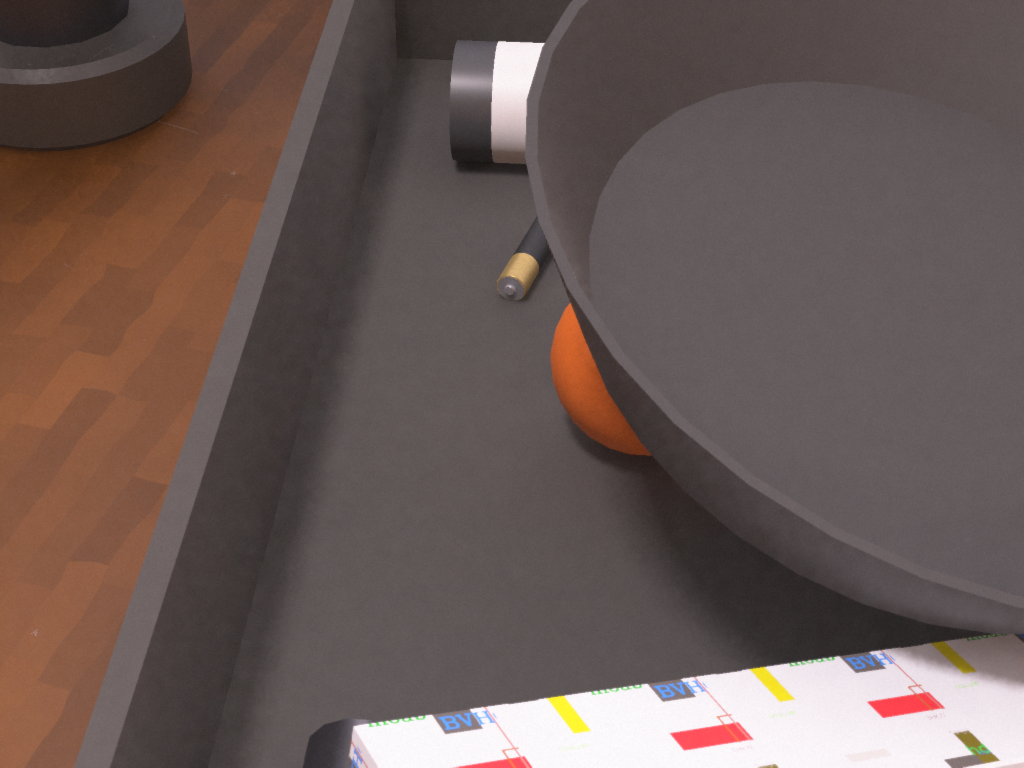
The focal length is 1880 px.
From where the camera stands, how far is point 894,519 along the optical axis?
0.46m

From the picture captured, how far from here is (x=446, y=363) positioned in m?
0.60

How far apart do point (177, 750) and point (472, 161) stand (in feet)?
1.04

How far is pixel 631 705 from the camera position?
1.301 ft

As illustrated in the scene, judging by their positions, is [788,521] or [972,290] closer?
[788,521]

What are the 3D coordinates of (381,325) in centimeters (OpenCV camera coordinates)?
(-4.3, -1.9, 62.0)

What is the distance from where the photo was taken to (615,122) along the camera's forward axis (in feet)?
1.69

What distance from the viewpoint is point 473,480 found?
1.834ft

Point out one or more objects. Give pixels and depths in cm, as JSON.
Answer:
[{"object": "battery", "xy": [524, 264], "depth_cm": 62.9}]

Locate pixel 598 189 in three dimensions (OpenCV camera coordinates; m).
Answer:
(0.023, -0.052, 0.507)

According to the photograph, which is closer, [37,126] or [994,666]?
[994,666]

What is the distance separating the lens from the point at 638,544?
21.16 inches

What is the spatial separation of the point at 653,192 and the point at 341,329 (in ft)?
0.48

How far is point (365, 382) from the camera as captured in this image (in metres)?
0.60

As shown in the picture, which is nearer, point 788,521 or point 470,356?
point 788,521

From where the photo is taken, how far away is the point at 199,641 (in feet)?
1.50

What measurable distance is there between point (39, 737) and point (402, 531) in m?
0.12

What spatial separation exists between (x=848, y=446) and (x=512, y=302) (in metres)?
0.18
